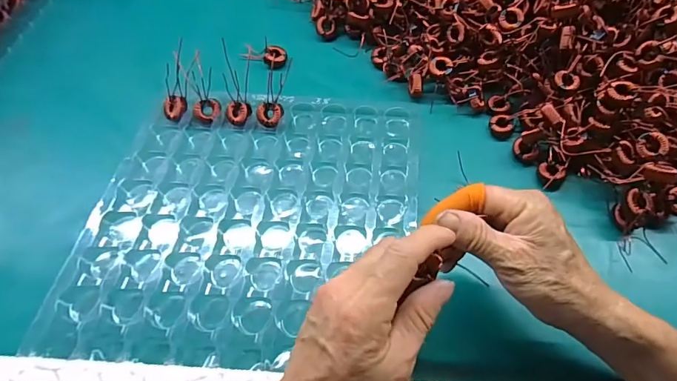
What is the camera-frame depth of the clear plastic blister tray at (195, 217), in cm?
39.0
